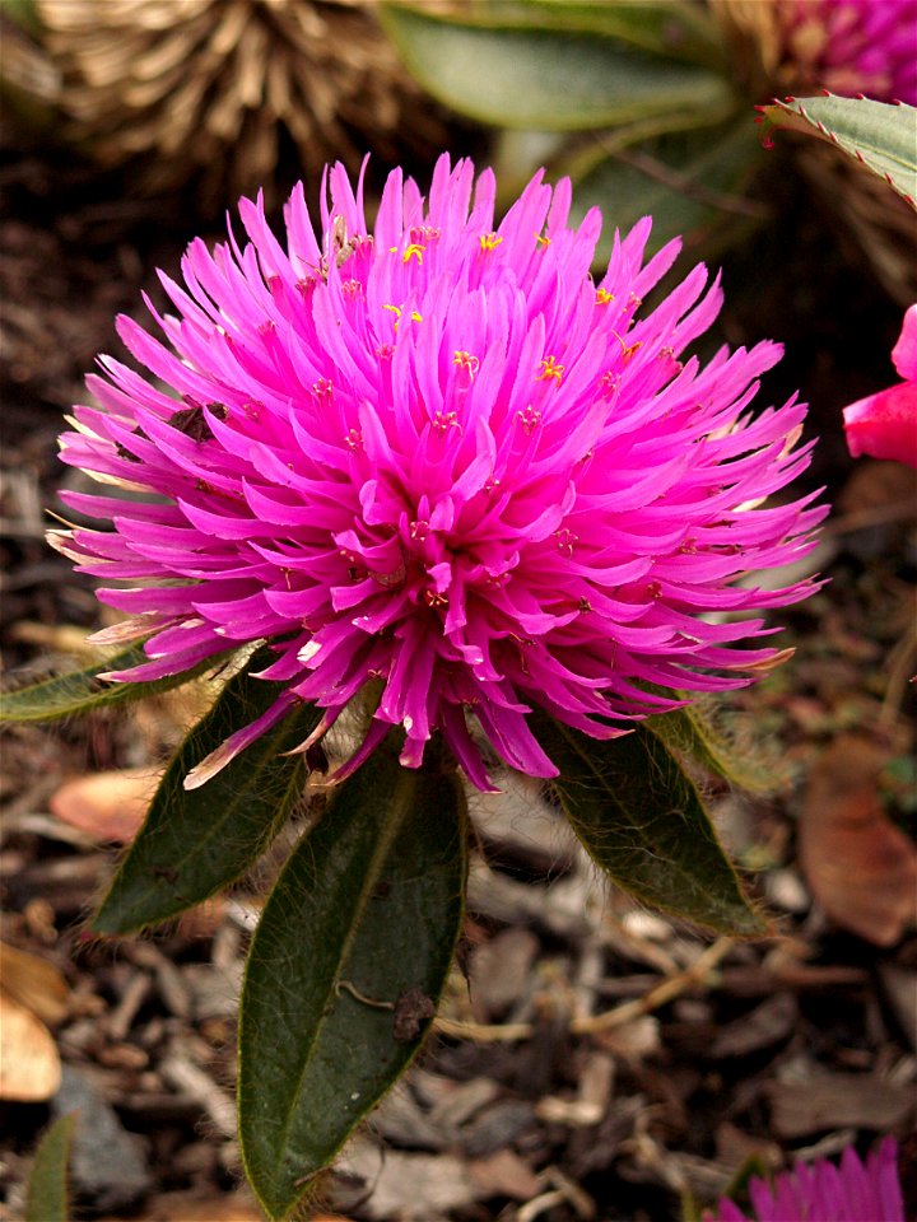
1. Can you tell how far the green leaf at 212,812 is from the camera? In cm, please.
About 11.1 cm.
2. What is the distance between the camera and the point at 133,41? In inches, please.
Somewhere near 7.3 in.
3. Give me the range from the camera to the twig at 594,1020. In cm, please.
The twig at 594,1020 sits about 15.5 cm away.
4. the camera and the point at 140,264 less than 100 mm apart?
no
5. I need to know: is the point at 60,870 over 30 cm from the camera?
no
